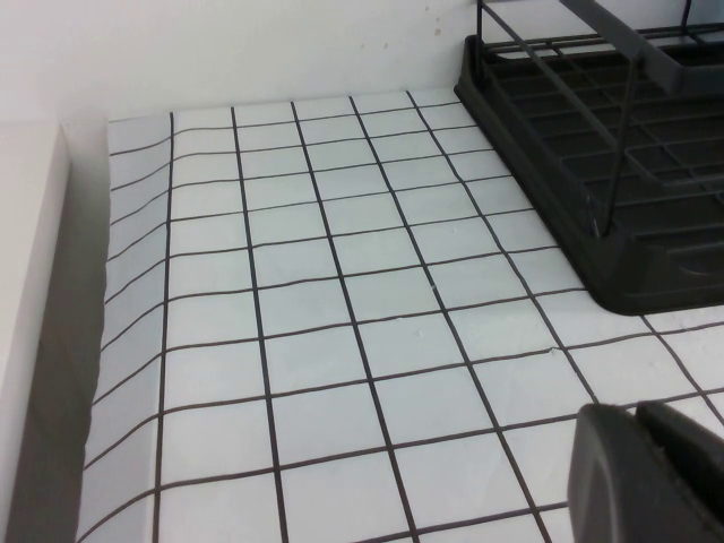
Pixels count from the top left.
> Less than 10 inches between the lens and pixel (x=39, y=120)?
Nope.
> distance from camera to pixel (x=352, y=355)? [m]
0.346 meters.
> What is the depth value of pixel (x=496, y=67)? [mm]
587 millimeters.
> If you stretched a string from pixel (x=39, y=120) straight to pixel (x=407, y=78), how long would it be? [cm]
30.9 centimeters.
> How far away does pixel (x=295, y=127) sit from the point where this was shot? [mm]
555 millimeters.
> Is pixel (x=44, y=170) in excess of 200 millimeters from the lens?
Yep.
